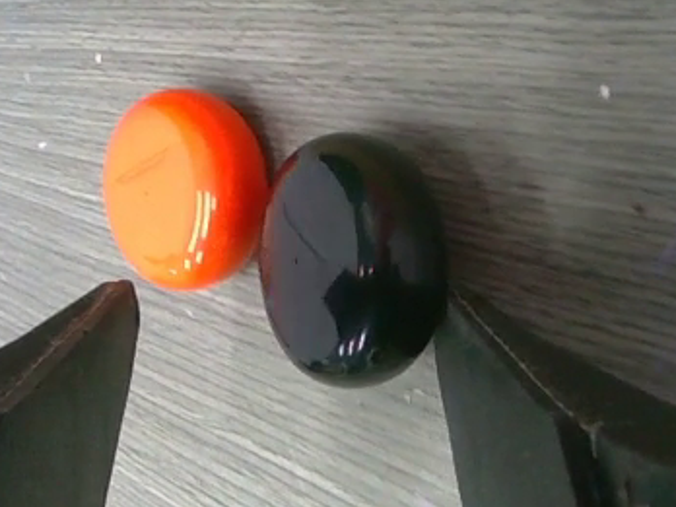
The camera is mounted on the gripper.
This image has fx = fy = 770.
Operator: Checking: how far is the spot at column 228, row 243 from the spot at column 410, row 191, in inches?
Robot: 2.1
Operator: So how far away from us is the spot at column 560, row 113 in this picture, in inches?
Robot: 5.3
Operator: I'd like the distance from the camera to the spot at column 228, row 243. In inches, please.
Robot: 6.8
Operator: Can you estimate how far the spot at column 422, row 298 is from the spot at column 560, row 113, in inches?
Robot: 1.6
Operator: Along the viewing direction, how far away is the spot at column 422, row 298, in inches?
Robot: 5.4
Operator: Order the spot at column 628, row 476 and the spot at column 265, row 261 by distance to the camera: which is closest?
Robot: spot at column 628, row 476
